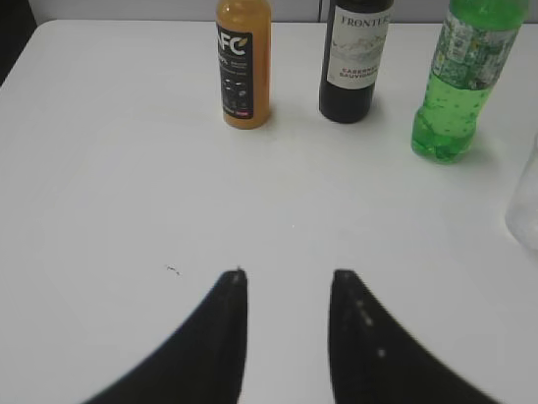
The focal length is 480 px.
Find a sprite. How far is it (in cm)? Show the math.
Pixel: (466, 64)
Opposite edges: (438, 41), (502, 68)
Size in the image = sqrt((502 - 438)^2 + (68 - 41)^2) = 69 px
Actual size ≈ 5.9 cm
Distance from the camera = focal length * actual size / size in the image = 480 * 5.9 / 69 = 41.0 cm
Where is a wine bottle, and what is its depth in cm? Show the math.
Pixel: (357, 49)
Opposite edges: (326, 33), (383, 44)
Size in the image = sqrt((383 - 326)^2 + (44 - 33)^2) = 58 px
Actual size ≈ 5.7 cm
Distance from the camera = focal length * actual size / size in the image = 480 * 5.7 / 58 = 47.2 cm
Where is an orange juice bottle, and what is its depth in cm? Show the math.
Pixel: (242, 60)
Opposite edges: (217, 43), (270, 43)
Size in the image = 270 - 217 = 53 px
Actual size ≈ 5.2 cm
Distance from the camera = focal length * actual size / size in the image = 480 * 5.2 / 53 = 47.1 cm
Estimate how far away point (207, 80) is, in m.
0.59
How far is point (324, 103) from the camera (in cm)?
54.6
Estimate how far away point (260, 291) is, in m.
0.39
